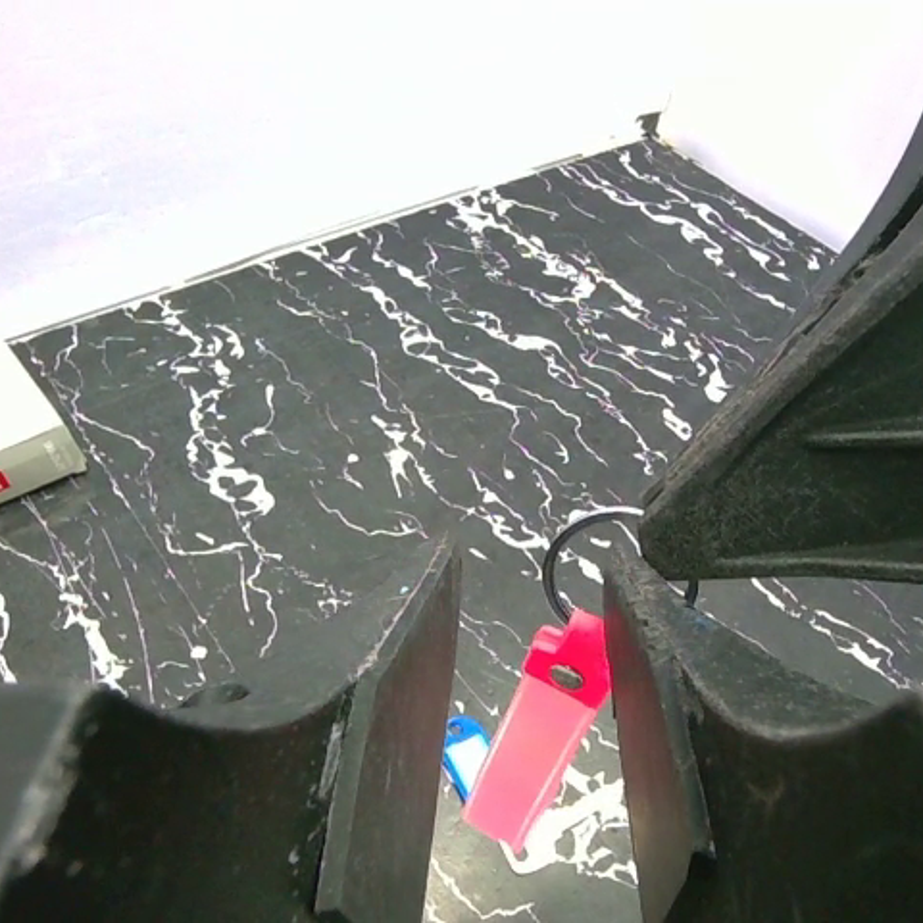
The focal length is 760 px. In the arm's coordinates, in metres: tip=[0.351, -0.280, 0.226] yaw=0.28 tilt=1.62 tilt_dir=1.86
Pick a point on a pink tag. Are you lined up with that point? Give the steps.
Pink tag: pixel (562, 693)
Where the gripper would land if it went straight down: (451, 867)
Gap right in the image: about 0.013 m
Gap up in the image: about -0.010 m (as if seen from straight overhead; perspective puts the point's pixel above the landing spot)
Image right, in the arm's axes = (cos(yaw), sin(yaw)) = (cos(0.28), sin(0.28)) = (0.961, 0.276)
Image up, in the arm's axes = (-sin(yaw), cos(yaw)) = (-0.276, 0.961)
Move = gap right * image right + gap up * image up = 0.013 * (0.961, 0.276) + (-0.010) * (-0.276, 0.961) = (0.015, -0.006) m
New position = tip + move = (0.351, -0.280) + (0.015, -0.006) = (0.366, -0.286) m
Distance to move = sqrt(0.015^2 + (-0.006)^2) = 0.016 m
Lined up (within 0.02 m)? 0.016 < 0.02, so yes
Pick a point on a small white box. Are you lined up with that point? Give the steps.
Small white box: pixel (6, 443)
Where the gripper would land if it went straight down: (451, 867)
Gap right in the image: about -0.236 m
Gap up in the image: about 0.168 m
Image right, in the arm's axes = (cos(yaw), sin(yaw)) = (cos(0.28), sin(0.28)) = (0.961, 0.276)
Image up, in the arm's axes = (-sin(yaw), cos(yaw)) = (-0.276, 0.961)
Move = gap right * image right + gap up * image up = -0.236 * (0.961, 0.276) + 0.168 * (-0.276, 0.961) = (-0.273, 0.096) m
New position = tip + move = (0.351, -0.280) + (-0.273, 0.096) = (0.078, -0.184) m
Distance to move = sqrt((-0.273)^2 + 0.096^2) = 0.289 m
Lined up (within 0.02 m)? 0.289 >= 0.02, so no
